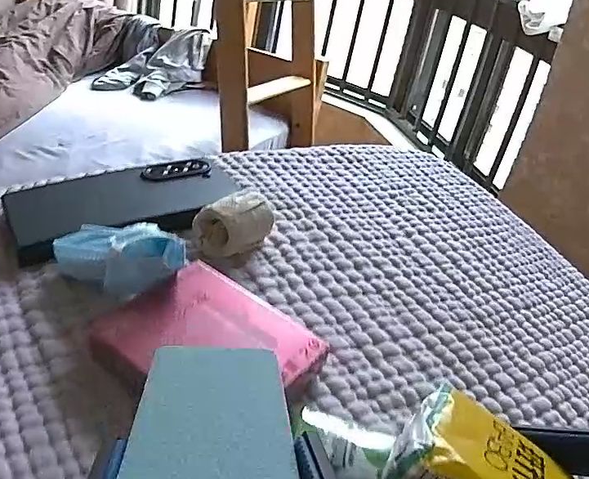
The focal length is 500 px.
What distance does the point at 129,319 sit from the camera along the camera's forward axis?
0.22 metres

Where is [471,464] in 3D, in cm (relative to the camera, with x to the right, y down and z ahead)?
(5.5, 6.3, 13.2)

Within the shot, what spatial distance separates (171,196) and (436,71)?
1824mm

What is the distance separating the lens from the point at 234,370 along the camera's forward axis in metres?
0.13

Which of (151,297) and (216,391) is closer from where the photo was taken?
(216,391)

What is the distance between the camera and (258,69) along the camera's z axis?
5.219 ft

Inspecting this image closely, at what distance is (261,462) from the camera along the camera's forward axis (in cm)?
9.7

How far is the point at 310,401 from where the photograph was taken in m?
0.23

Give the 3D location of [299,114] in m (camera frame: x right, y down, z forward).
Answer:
(0.025, -0.407, 1.603)

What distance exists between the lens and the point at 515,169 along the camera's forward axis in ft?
4.38

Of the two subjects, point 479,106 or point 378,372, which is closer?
point 378,372

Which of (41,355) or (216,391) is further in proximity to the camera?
(41,355)

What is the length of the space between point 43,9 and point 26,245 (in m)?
2.02

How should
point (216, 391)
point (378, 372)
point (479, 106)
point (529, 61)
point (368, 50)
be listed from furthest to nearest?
point (368, 50) > point (479, 106) > point (529, 61) > point (378, 372) > point (216, 391)

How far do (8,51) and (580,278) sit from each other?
1.86 metres

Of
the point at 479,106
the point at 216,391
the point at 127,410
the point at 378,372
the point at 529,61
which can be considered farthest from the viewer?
the point at 479,106

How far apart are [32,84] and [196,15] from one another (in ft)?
3.67

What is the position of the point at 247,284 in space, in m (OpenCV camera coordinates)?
(-0.027, 0.026, 0.288)

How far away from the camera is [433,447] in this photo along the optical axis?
0.14 m

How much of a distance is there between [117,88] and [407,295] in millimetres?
1582

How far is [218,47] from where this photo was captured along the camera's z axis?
1.19 m

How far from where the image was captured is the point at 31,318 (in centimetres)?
22.9

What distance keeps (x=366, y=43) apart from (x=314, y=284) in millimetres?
2042
